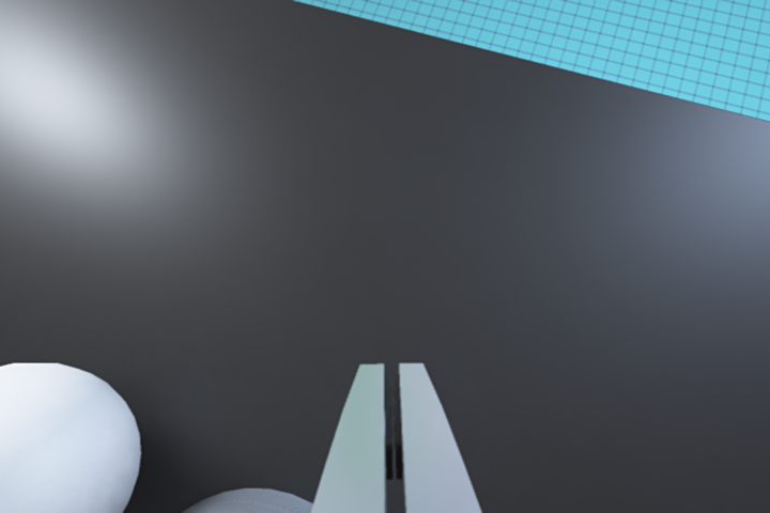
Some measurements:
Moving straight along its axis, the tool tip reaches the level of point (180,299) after 3 inches.
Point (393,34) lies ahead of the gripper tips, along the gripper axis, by 7 inches.
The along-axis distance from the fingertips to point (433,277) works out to 3 inches.
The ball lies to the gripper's left.
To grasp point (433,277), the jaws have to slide right.
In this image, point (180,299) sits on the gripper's left.
